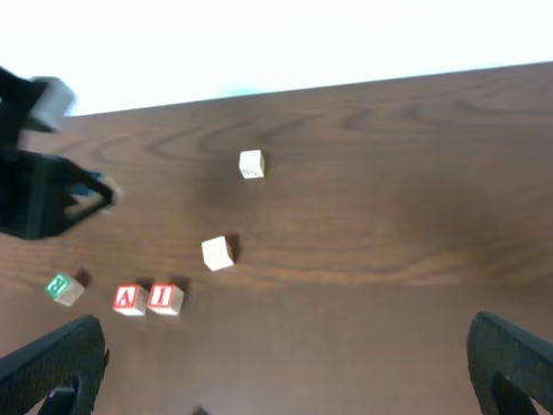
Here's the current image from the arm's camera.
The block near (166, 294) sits 18.0 in from the camera.
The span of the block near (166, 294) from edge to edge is 1.6 in.
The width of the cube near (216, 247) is 1.5 in.
